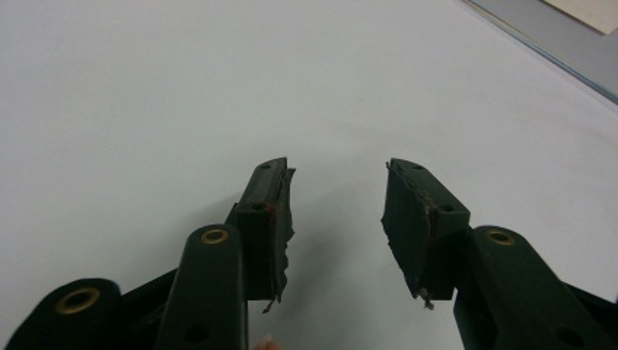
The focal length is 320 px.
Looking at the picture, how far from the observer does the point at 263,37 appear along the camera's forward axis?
0.200 m

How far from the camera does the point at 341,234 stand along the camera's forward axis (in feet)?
0.448

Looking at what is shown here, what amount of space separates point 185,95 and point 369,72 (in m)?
0.108

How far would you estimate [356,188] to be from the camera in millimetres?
149

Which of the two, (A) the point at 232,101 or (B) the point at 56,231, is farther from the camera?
(A) the point at 232,101

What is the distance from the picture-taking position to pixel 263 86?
178mm

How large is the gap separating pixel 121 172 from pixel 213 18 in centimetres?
12.2

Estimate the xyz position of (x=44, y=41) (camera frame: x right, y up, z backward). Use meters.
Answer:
(-0.152, 0.077, -0.180)

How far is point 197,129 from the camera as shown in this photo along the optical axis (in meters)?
0.158

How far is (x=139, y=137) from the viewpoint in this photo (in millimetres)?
153

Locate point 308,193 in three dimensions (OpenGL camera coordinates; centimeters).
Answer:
(0.0, -0.8, -14.5)

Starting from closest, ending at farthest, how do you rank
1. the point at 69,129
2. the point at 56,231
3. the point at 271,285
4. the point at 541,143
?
the point at 271,285 → the point at 56,231 → the point at 69,129 → the point at 541,143

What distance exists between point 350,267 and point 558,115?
0.163 meters

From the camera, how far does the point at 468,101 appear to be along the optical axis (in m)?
0.187

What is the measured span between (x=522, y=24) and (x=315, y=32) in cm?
16.1

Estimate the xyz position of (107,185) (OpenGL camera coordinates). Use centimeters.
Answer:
(-8.9, -0.5, -13.8)

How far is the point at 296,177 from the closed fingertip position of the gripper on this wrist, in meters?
0.039

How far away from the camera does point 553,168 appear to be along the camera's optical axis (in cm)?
16.6

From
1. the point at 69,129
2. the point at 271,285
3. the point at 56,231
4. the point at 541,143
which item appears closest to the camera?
the point at 271,285

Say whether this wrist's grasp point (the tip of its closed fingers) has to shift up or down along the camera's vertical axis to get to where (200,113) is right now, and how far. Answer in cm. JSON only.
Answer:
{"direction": "up", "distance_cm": 4.0}

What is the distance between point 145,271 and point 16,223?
0.057 meters

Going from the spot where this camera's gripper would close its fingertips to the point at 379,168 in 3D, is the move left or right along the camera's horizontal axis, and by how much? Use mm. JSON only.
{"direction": "right", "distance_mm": 25}

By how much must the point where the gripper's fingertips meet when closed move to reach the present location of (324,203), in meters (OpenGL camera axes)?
(-0.003, -0.005, -0.030)

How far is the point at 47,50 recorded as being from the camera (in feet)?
0.580

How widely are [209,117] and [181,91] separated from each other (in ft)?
0.081

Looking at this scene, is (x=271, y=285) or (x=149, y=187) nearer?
(x=271, y=285)
